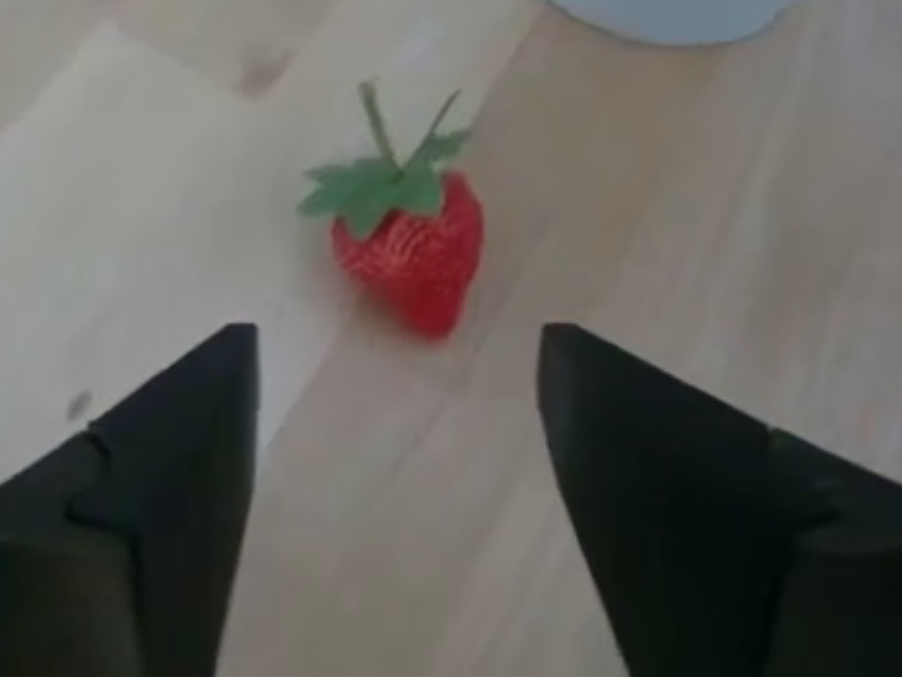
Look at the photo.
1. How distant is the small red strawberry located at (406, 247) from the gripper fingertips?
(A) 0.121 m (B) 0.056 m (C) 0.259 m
B
